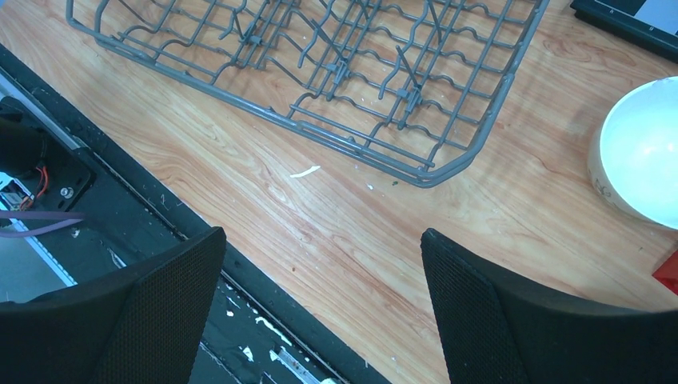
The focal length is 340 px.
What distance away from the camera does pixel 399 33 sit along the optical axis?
1.231 ft

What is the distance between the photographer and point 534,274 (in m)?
0.307

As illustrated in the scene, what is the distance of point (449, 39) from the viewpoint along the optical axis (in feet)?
1.186

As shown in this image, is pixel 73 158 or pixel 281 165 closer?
pixel 281 165

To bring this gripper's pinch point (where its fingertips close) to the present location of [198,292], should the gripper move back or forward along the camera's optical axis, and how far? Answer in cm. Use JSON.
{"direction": "back", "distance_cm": 2.8}

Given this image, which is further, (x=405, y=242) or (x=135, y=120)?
(x=135, y=120)

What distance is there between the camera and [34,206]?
1.381 ft

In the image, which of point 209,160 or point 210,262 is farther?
point 209,160

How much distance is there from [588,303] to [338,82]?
1.090 ft

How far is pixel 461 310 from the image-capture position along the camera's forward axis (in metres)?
0.102

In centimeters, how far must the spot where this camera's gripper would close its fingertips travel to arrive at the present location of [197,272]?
5.2

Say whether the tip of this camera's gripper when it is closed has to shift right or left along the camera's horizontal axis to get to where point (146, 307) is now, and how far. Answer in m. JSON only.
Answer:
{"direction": "left", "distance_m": 0.043}

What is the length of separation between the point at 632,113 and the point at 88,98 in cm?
59.8

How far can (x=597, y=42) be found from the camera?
1.091ft

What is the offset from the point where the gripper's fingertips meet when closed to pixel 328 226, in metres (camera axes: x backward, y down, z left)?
(-0.205, 0.017, 0.002)

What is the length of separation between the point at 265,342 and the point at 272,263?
3.07 inches

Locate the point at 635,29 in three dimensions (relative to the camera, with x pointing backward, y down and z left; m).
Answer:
(-0.309, -0.146, -0.271)

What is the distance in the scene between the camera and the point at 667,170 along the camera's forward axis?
0.293 metres

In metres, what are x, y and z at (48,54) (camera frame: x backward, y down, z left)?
(-0.478, -0.190, 0.404)

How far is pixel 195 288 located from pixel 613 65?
1.334ft

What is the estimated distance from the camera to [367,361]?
12.70 inches

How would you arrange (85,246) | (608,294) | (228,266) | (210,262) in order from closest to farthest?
(210,262) → (608,294) → (228,266) → (85,246)

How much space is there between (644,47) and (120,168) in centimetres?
57.5

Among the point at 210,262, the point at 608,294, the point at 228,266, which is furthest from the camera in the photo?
the point at 228,266

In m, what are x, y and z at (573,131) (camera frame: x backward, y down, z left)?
(-0.322, -0.055, -0.225)

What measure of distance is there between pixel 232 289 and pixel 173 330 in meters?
0.277

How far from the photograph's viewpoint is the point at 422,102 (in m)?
0.346
